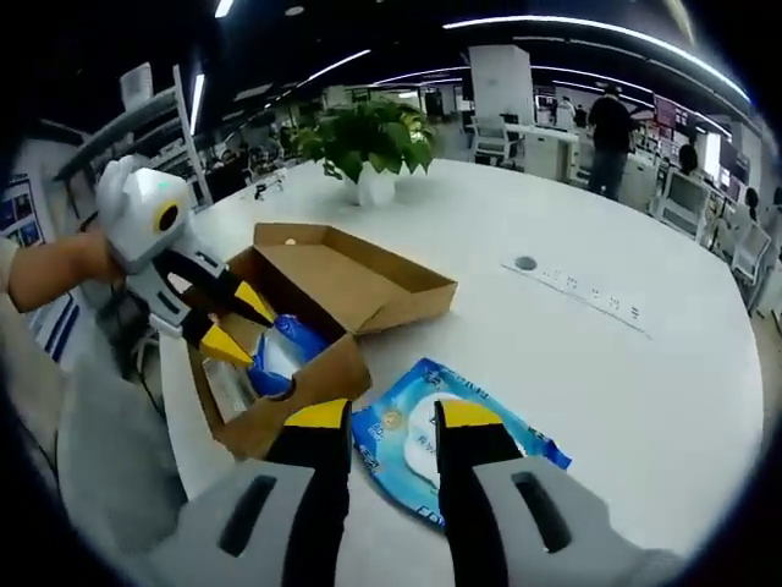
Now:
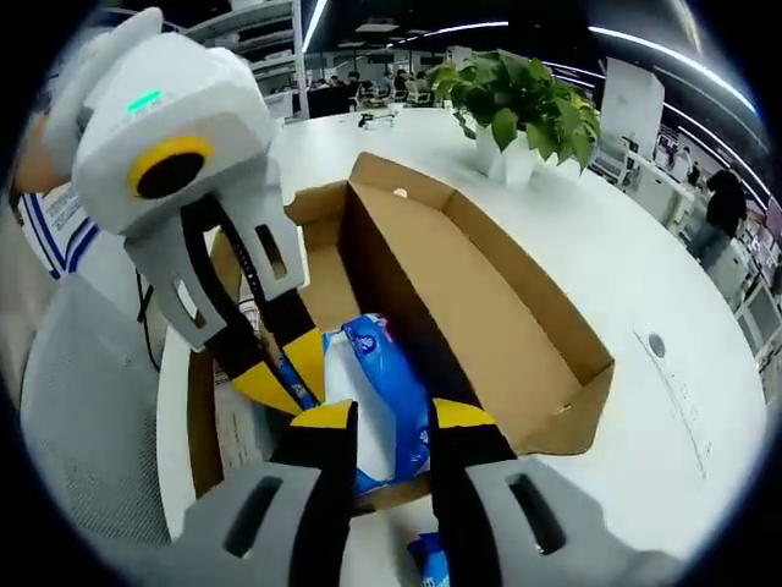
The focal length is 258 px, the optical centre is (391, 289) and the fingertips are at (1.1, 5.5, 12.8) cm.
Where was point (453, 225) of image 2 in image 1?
[332, 250]
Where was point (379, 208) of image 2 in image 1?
[277, 257]
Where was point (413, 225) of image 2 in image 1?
[303, 260]
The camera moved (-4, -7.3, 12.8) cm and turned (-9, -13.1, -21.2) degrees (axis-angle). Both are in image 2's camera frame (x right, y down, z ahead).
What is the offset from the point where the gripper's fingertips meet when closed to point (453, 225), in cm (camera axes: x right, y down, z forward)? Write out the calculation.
Match in image 1: (332, 250)
Lens distortion: too large to triangulate
Estimated depth ≈ 32.7 cm
Right of the camera ≈ 8.2 cm
Down from the camera ≈ -8.4 cm
Offset = (right, down, depth) - fingertips = (8.2, -8.4, 32.7) - (1.1, 5.5, 12.8) = (7.1, -13.9, 19.9) cm
Between the fingers? no
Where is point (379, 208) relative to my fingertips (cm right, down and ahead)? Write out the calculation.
Match in image 1: (277, 257)
Lens distortion: too large to triangulate
Estimated depth ≈ 24.3 cm
Right of the camera ≈ -1.2 cm
Down from the camera ≈ -7.9 cm
Offset = (right, down, depth) - fingertips = (-1.2, -7.9, 24.3) - (1.1, 5.5, 12.8) = (-2.3, -13.4, 11.5) cm
Between the fingers? no
